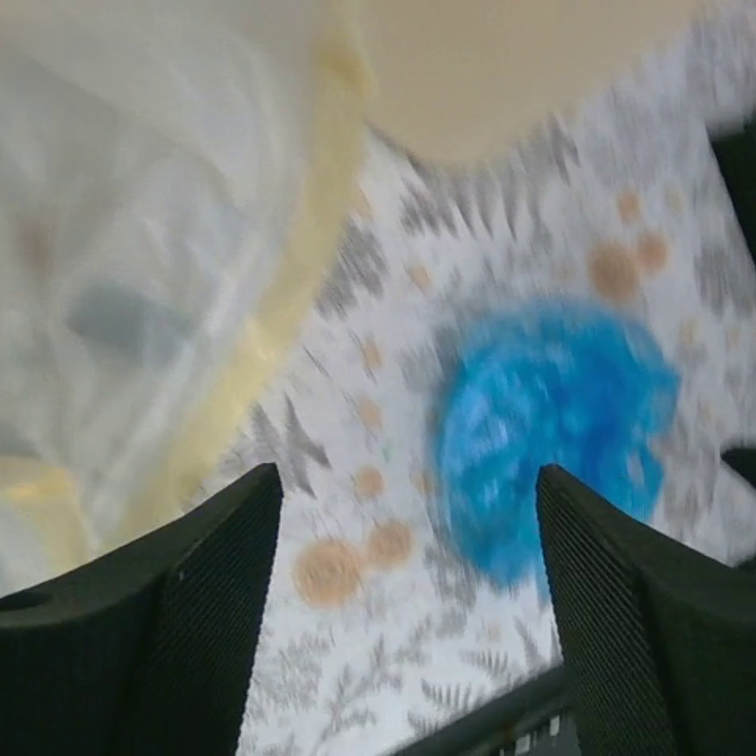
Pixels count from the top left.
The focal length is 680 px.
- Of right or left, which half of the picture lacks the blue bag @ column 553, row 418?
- left
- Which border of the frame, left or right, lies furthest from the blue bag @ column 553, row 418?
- left
